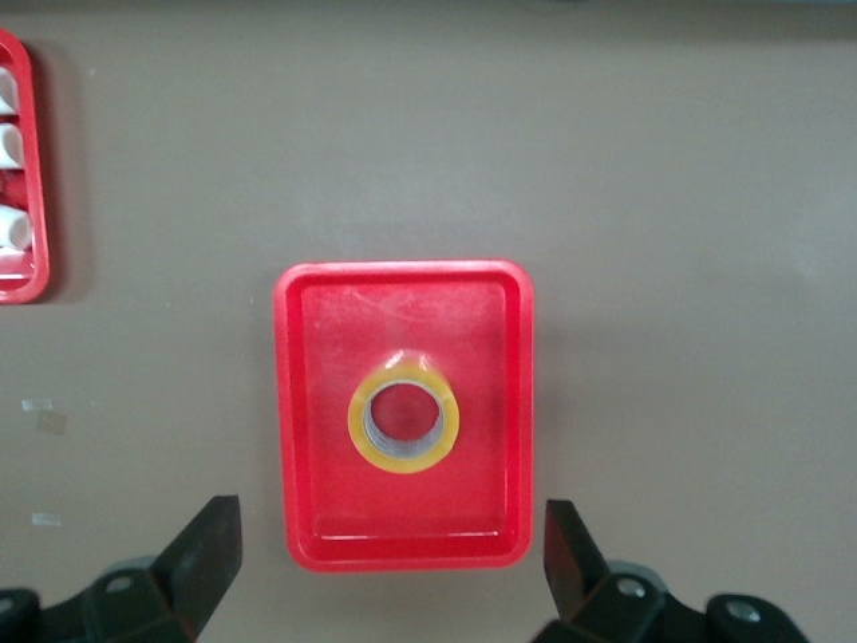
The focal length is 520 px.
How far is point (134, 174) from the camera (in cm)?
53.9
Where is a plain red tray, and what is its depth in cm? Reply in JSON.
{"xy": [358, 516], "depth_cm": 58.2}
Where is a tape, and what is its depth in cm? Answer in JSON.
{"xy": [397, 456], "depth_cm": 52.9}
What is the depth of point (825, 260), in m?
0.562
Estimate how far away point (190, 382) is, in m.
0.564
